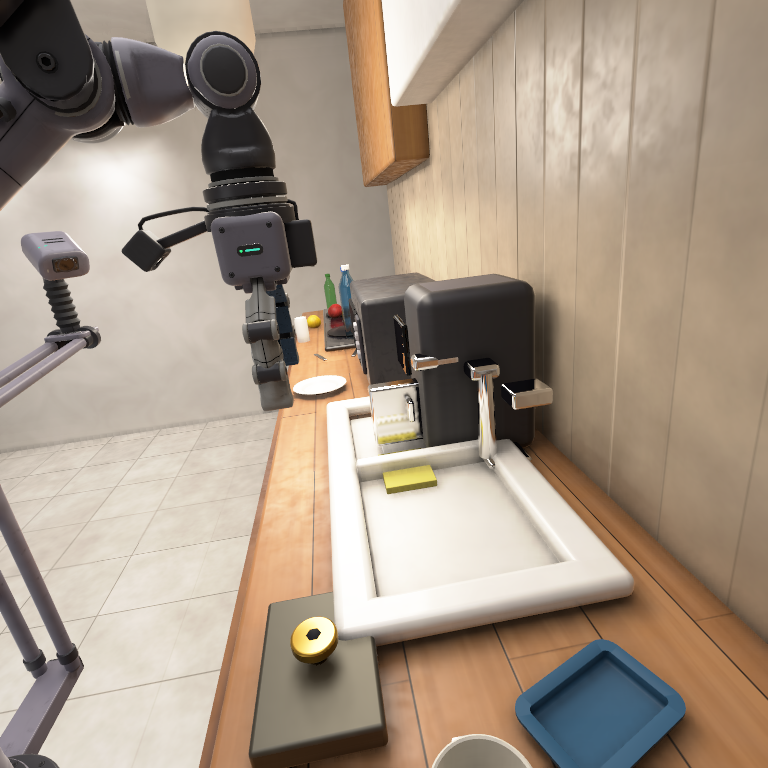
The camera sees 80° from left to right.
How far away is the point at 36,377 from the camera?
63.2 centimetres

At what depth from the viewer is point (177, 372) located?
144.77 inches

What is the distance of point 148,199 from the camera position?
128.36 inches

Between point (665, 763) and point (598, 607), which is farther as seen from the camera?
point (598, 607)

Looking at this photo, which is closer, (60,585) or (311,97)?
(60,585)

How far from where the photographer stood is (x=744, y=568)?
55.3cm

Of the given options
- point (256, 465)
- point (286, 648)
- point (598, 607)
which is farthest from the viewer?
point (256, 465)

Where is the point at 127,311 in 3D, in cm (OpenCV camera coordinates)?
(-193.9, -54.8, 348.1)

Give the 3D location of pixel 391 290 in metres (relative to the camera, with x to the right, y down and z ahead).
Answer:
(0.024, -0.295, 1.450)

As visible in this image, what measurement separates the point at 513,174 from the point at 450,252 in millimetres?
606

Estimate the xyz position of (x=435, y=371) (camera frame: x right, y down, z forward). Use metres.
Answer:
(0.103, -0.025, 0.919)

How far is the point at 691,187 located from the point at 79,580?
2.663m

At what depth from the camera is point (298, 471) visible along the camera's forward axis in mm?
1041

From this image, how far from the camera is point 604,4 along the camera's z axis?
0.650m

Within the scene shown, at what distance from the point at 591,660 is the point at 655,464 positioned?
0.306m

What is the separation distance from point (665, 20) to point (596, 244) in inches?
11.43

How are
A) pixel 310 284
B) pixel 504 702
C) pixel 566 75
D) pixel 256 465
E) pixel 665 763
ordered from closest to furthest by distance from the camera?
pixel 665 763 < pixel 504 702 < pixel 566 75 < pixel 256 465 < pixel 310 284

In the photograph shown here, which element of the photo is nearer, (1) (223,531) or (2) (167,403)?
(1) (223,531)

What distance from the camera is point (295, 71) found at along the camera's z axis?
3.130 m

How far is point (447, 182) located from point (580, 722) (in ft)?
4.845

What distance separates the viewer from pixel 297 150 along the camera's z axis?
3.284m

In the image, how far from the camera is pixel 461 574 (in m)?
0.673

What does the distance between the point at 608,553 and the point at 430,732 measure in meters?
0.334
